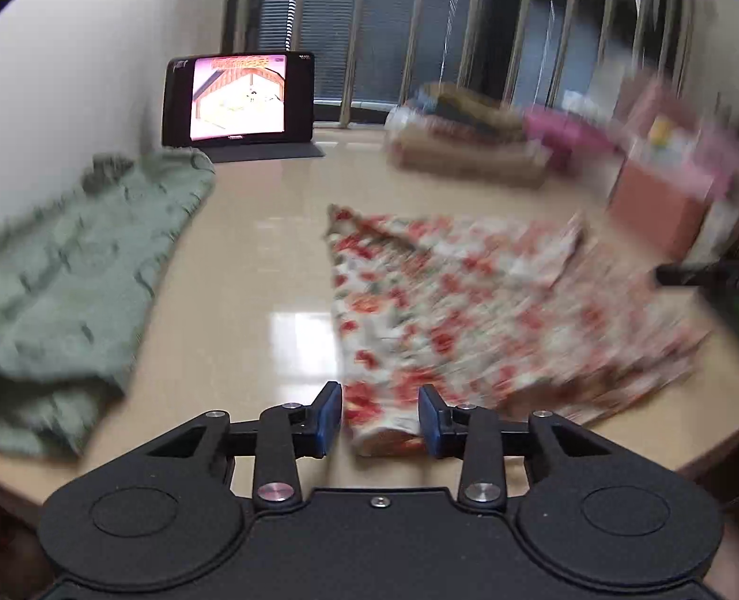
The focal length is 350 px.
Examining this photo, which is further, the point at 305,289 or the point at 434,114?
the point at 434,114

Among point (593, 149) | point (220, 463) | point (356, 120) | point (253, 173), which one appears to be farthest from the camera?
point (356, 120)

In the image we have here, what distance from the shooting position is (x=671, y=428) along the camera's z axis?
176 mm

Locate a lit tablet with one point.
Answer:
(239,98)

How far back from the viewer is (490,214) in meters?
0.442

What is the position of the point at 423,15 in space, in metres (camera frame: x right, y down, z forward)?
(0.120, -0.674, 0.627)

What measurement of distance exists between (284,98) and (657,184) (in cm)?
67.2

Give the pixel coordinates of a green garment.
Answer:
(78, 258)

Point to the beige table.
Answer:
[258, 258]

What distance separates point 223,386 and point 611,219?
649mm

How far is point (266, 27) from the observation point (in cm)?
63.6

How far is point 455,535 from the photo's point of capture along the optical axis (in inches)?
1.84

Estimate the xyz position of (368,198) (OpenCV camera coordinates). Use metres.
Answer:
(-0.002, -0.128, 0.431)

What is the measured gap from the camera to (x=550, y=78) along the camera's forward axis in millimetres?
721

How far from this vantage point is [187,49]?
1.898 feet

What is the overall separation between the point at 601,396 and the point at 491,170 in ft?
1.466

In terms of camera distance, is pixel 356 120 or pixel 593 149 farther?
pixel 356 120

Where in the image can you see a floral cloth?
[466, 301]

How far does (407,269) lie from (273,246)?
123 millimetres

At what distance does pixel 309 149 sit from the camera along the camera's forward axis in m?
0.608

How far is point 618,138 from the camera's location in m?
0.557
